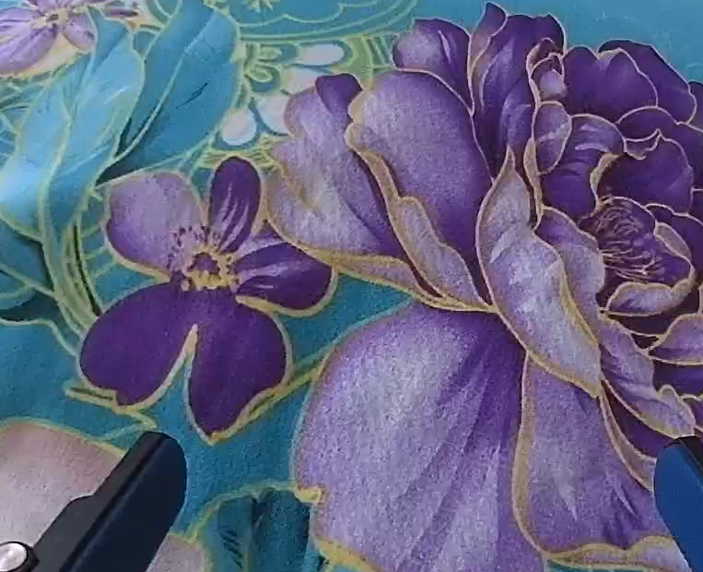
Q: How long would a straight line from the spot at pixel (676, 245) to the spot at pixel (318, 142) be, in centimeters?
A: 11.5 cm
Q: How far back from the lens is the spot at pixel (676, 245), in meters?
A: 0.153 m
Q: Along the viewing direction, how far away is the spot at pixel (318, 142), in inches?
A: 6.5 in
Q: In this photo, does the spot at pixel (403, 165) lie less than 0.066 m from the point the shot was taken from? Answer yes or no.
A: no
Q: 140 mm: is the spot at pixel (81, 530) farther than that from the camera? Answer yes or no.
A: no
